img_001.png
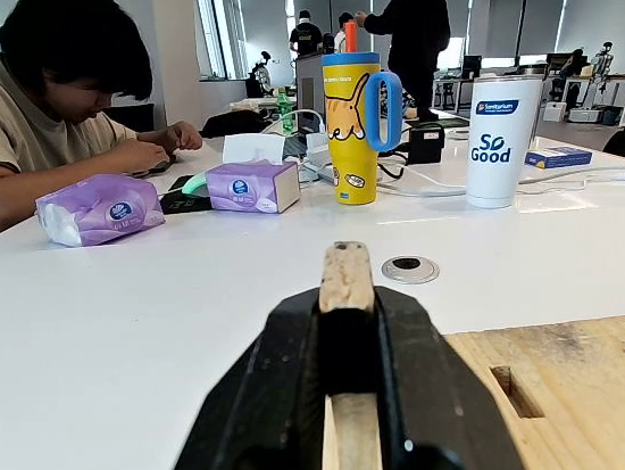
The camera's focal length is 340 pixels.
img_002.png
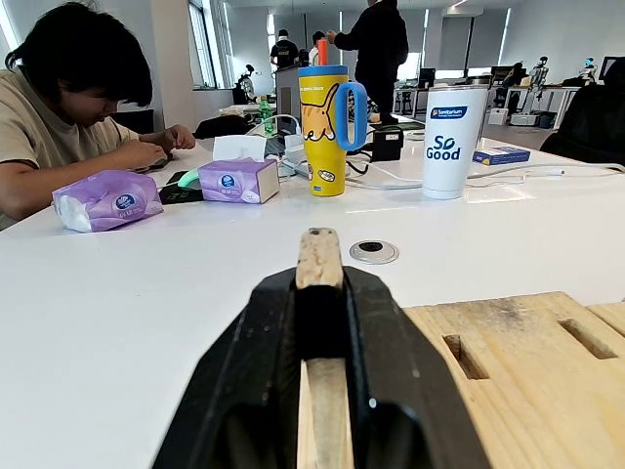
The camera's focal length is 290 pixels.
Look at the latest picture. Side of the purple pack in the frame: left.
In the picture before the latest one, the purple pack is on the left.
